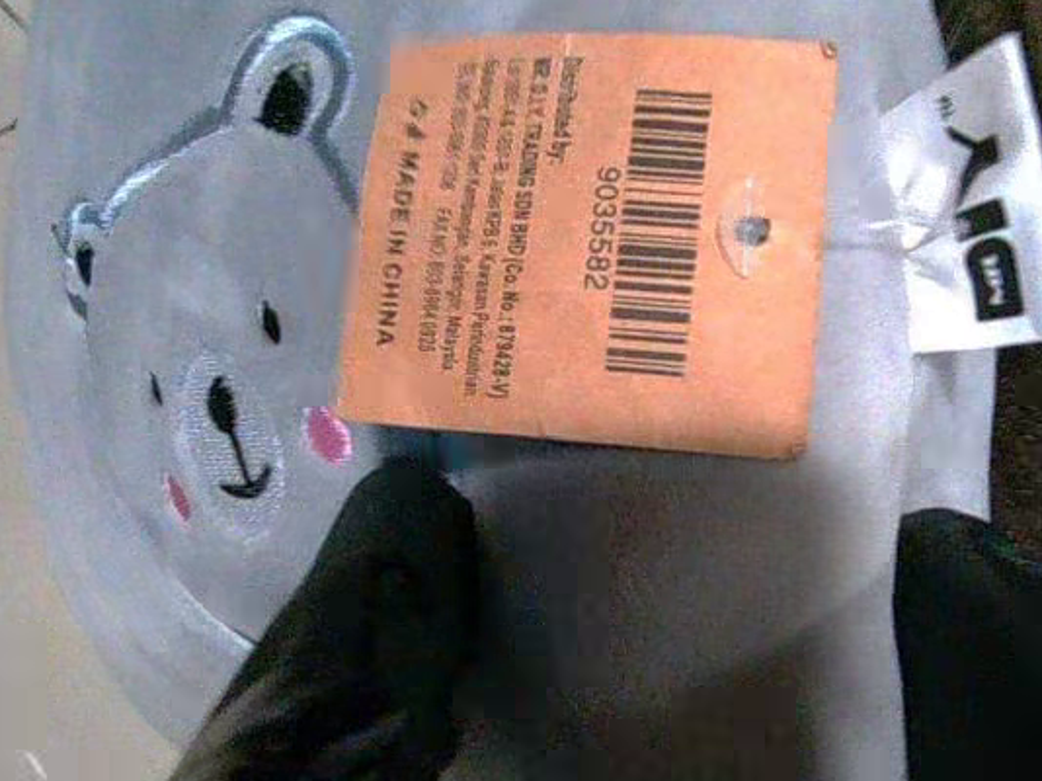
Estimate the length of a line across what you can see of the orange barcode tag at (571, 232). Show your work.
Physical size: about 4.9 cm
Edges: (360, 217), (821, 251)
Size in the image = sqrt((821 - 360)^2 + (251 - 217)^2) = 462 px
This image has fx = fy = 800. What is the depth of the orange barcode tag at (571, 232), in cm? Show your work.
Distance from the camera = focal length * physical size / size in the image = 800 * 4.9 / 462 = 8.5 cm
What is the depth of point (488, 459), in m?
0.09
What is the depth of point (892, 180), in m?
0.08
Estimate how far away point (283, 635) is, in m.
0.07
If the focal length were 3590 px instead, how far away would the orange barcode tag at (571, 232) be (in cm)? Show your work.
Distance from the camera = focal length * physical size / size in the image = 3590 * 4.9 / 462 = 38.1 cm
